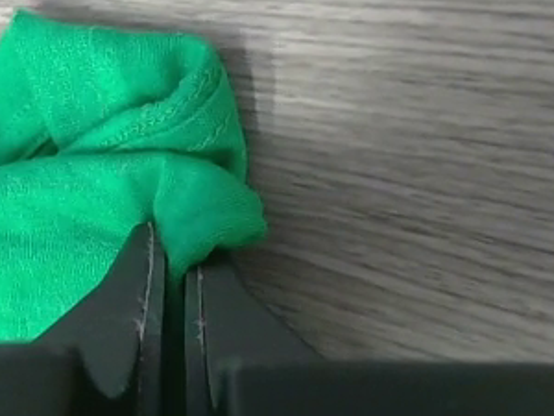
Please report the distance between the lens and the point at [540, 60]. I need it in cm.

11.4 cm

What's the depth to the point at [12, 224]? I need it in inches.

6.5 in

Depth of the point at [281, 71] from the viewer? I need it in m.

0.135 m

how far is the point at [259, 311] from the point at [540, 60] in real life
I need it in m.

0.058 m

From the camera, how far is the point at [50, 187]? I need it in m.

0.155 m

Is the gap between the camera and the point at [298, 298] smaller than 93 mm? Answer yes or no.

no

